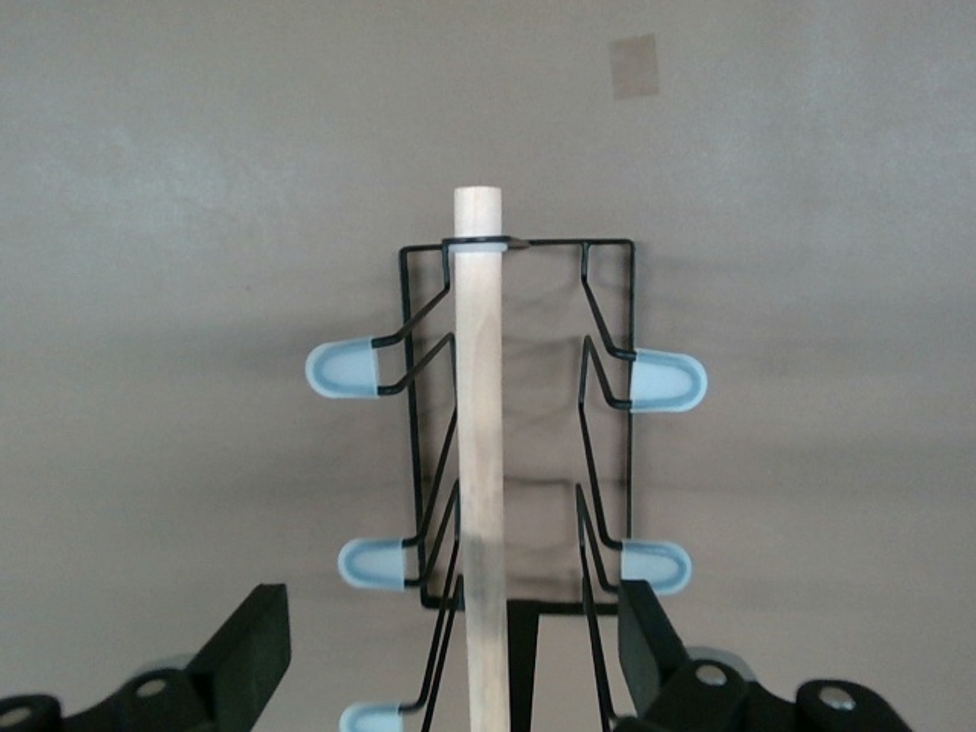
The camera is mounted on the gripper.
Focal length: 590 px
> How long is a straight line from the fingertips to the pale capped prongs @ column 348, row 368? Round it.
0.08 metres
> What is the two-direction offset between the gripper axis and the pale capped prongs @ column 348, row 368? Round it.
0.04 metres left, then 0.06 metres up
